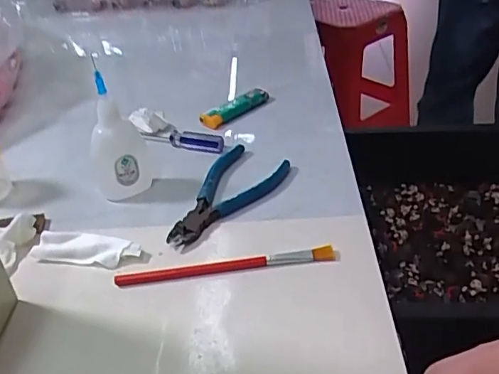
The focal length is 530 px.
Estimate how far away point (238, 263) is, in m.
0.343
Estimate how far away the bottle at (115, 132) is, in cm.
41.2
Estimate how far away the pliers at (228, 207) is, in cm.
41.2
